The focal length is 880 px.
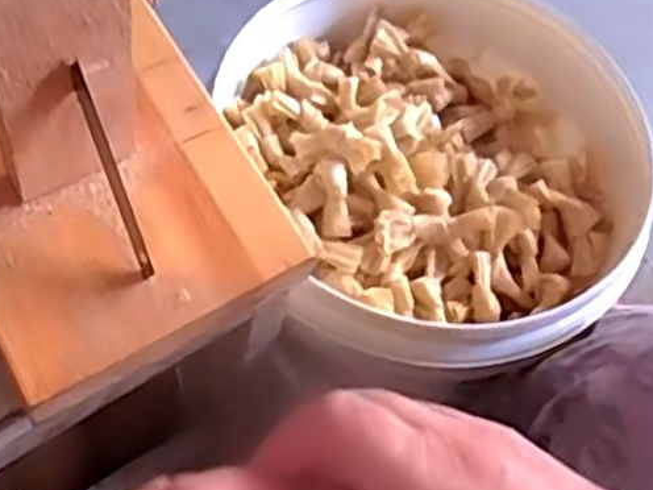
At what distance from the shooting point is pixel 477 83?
68.8cm

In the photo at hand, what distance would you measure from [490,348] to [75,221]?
276 mm

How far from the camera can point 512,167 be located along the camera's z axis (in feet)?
2.071

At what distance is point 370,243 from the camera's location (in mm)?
567

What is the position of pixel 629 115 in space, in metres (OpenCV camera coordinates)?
(0.200, -0.087, 0.606)

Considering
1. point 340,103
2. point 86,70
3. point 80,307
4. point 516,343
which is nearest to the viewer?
point 86,70

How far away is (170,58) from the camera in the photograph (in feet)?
1.392

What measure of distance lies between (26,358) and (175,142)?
12.2 centimetres

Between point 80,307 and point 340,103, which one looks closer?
point 80,307

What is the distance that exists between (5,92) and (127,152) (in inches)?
3.75

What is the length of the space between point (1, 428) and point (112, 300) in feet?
0.258

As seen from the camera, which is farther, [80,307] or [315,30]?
[315,30]

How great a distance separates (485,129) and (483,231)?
0.340 feet

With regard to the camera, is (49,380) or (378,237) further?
(378,237)

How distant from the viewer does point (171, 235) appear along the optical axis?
38.4 centimetres

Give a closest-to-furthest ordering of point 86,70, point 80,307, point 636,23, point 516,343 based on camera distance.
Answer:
point 86,70 < point 80,307 < point 516,343 < point 636,23

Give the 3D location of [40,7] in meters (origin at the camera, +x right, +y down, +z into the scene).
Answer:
(-0.097, -0.081, 0.285)

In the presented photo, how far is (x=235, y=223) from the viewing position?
39.3 centimetres

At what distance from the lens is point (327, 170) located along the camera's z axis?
565 mm

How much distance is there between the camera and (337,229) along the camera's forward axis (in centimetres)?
57.1

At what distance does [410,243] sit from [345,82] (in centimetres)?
12.6

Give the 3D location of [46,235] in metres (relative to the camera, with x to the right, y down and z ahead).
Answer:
(-0.123, -0.004, 0.374)

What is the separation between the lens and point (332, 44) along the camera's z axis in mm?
675
